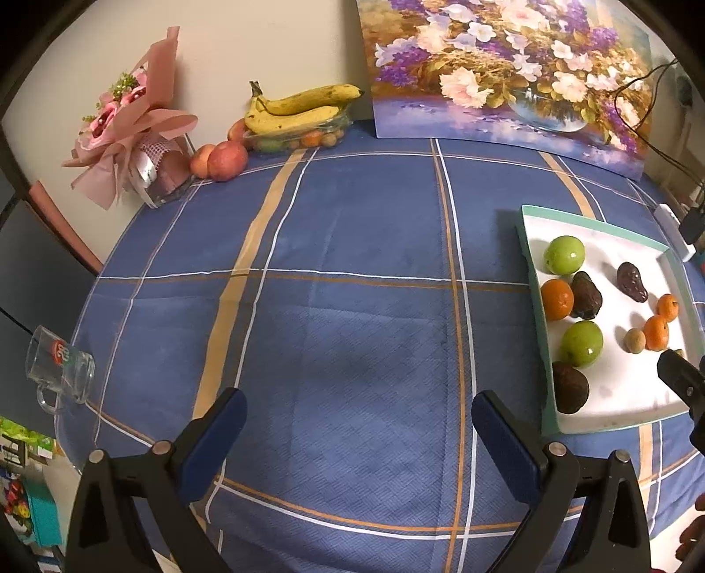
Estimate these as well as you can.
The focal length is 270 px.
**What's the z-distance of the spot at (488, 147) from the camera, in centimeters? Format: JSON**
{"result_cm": 34.4}

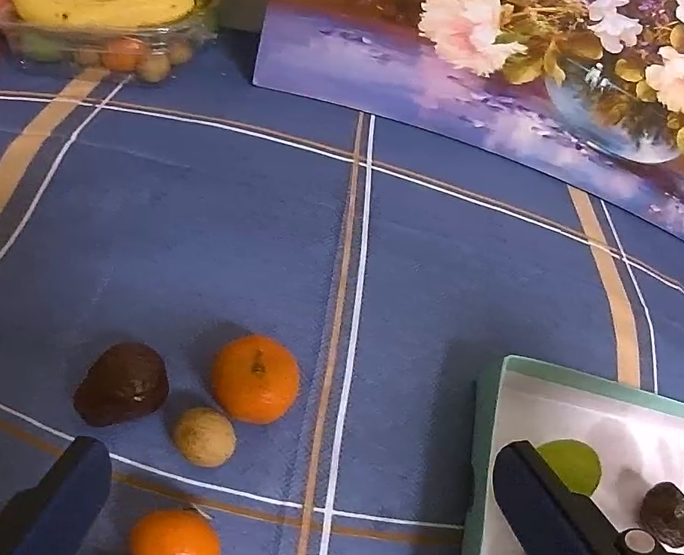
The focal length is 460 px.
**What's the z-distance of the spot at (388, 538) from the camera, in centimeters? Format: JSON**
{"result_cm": 18.5}

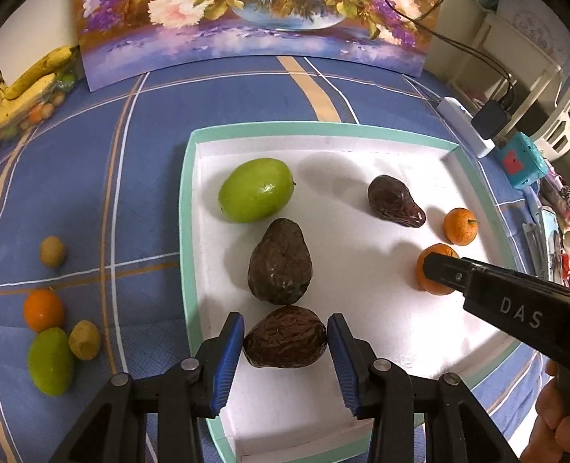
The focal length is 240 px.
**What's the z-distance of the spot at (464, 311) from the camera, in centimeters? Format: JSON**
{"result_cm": 16.2}

